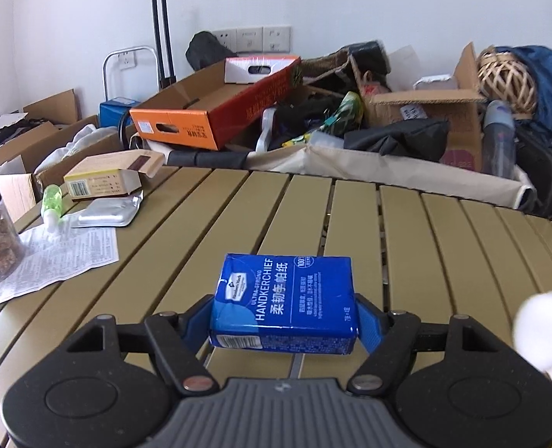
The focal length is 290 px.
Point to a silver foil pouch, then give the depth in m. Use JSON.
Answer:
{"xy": [108, 213], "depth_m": 0.315}

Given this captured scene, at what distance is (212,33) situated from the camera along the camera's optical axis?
79.5cm

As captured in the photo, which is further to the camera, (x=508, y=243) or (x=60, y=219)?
(x=60, y=219)

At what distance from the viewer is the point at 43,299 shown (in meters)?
0.211

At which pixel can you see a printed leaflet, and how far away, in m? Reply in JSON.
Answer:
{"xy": [53, 256], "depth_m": 0.261}

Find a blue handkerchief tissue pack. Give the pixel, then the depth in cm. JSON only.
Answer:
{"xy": [284, 304], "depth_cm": 13.1}

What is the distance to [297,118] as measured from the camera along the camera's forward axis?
501 millimetres

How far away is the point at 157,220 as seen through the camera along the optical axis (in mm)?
320

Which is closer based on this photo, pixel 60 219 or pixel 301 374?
pixel 301 374

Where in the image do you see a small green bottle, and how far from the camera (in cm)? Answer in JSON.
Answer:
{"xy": [51, 204], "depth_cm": 31.7}

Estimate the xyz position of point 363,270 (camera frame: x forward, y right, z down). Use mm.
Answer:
(246, 78, 41)

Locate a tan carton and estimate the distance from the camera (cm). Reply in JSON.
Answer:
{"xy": [108, 177], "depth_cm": 35.1}

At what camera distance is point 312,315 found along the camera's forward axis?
124 mm

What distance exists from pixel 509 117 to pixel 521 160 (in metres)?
0.101

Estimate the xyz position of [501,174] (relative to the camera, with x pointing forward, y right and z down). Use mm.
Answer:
(396, 404, -90)

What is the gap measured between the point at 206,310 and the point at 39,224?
37.8 centimetres

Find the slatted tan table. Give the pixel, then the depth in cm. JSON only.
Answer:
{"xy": [421, 248], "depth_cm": 26.6}

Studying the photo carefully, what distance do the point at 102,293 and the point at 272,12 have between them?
0.897 metres

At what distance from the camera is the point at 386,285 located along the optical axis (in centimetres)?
23.3

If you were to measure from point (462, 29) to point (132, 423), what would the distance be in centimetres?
103.4

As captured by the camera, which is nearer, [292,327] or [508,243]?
[292,327]

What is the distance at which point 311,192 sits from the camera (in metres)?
0.362

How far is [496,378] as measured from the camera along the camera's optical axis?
0.156 feet
